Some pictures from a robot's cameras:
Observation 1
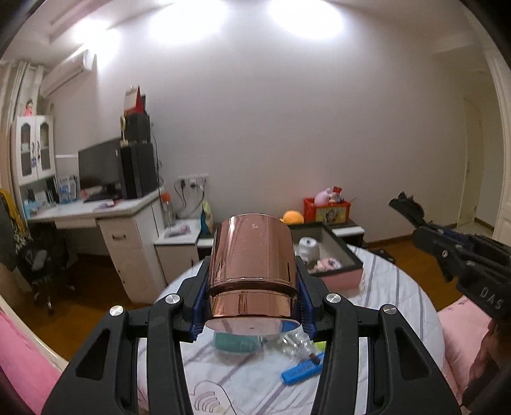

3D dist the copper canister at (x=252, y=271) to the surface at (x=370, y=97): 1902 mm
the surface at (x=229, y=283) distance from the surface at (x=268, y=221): 38 mm
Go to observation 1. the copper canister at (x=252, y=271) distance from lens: 79 mm
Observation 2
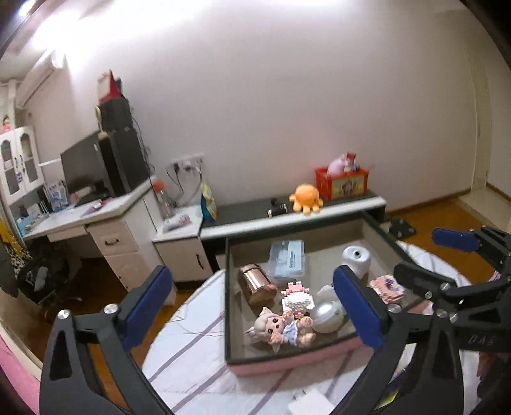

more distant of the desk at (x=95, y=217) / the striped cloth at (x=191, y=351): The desk
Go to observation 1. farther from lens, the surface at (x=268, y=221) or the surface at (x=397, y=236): The surface at (x=397, y=236)
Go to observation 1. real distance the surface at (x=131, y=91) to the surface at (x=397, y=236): 2778 mm
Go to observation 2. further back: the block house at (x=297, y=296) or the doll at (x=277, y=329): The block house
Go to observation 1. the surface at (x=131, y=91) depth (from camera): 1001 mm
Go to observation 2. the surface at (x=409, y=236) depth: 1214 mm
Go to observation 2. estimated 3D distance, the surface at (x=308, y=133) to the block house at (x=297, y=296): 1193 mm
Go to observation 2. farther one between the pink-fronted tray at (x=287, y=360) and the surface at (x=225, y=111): The surface at (x=225, y=111)
